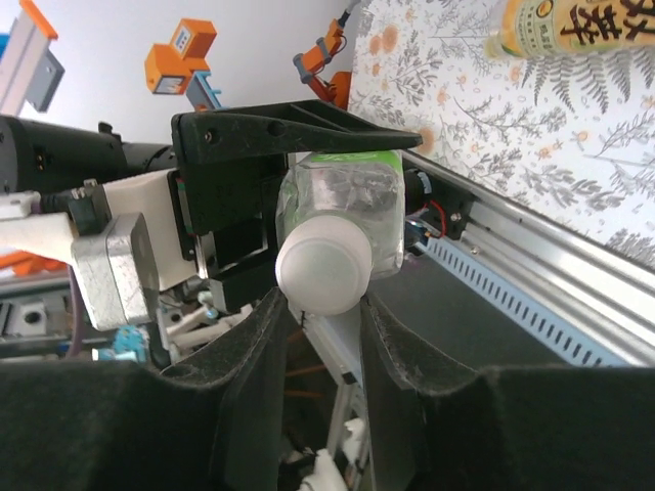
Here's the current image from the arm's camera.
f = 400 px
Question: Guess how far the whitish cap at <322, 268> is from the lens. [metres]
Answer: 0.132 metres.

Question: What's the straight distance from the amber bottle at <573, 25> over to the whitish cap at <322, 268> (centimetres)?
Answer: 33.7 centimetres.

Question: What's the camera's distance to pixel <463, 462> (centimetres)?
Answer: 4.0 centimetres.

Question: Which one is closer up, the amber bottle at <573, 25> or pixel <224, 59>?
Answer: The amber bottle at <573, 25>.

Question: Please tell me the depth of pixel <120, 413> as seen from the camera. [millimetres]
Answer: 33 millimetres.

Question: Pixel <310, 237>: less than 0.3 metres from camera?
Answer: Yes.

